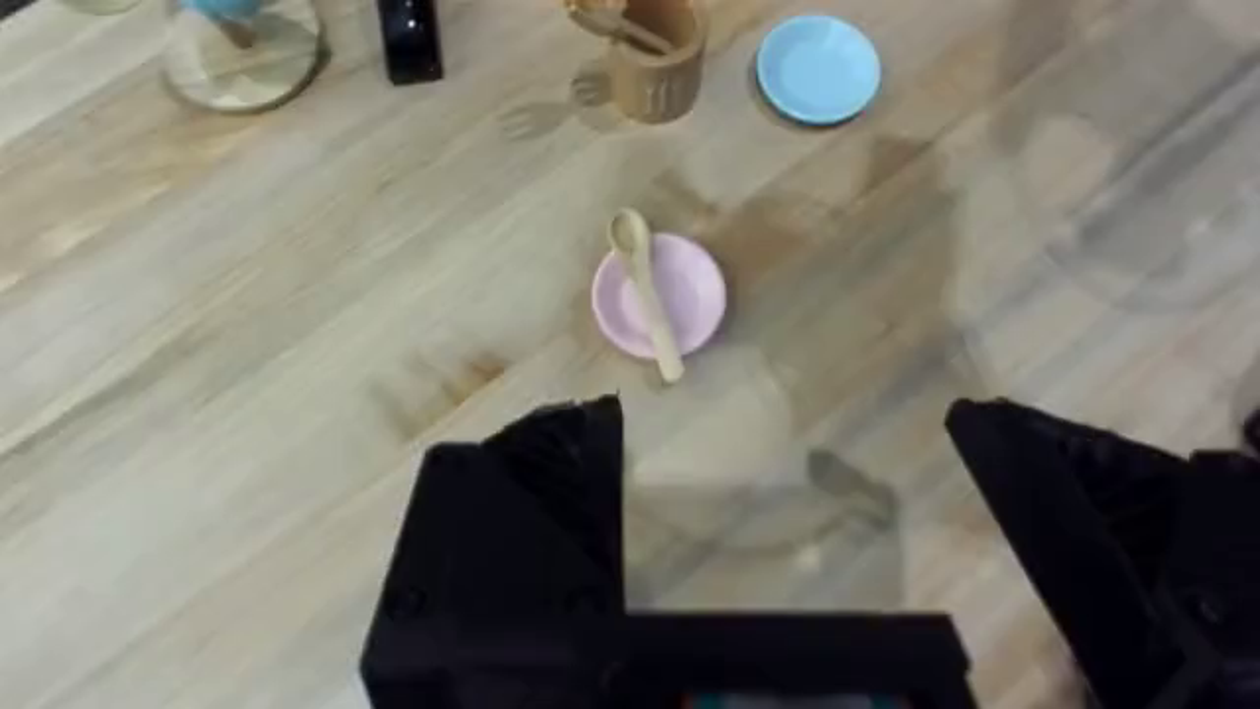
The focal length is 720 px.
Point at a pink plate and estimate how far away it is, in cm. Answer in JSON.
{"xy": [693, 296], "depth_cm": 43.2}
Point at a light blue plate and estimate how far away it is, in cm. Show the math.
Pixel: (821, 71)
Edge pixels: (755, 71), (881, 71)
Size in pixels = 881 - 755 = 126 px
Real size ≈ 8.2 cm
Distance from the camera = focal length * real size / size in pixels = 720 * 8.2 / 126 = 46.9 cm
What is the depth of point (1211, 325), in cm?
43.4
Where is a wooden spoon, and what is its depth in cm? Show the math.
Pixel: (650, 314)
Edge pixels: (622, 209), (671, 383)
Size in pixels = sqrt((671 - 622)^2 + (383 - 209)^2) = 181 px
Real size ≈ 11.1 cm
Distance from the camera = focal length * real size / size in pixels = 720 * 11.1 / 181 = 44.2 cm
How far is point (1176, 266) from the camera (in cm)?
44.2
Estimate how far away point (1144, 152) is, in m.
0.462
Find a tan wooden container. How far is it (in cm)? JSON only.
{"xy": [654, 73], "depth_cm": 41.9}
